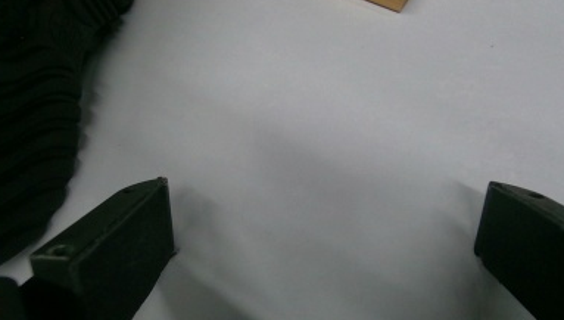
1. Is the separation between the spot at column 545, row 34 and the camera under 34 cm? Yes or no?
Yes.
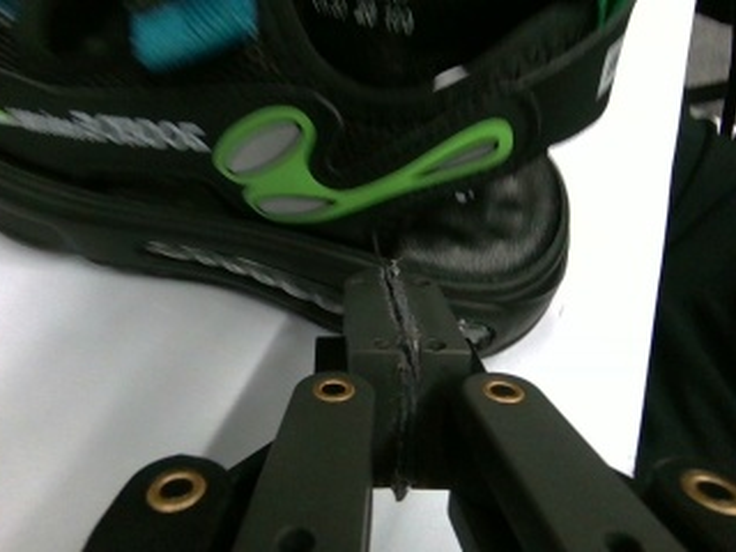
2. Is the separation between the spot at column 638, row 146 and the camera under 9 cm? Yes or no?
No.
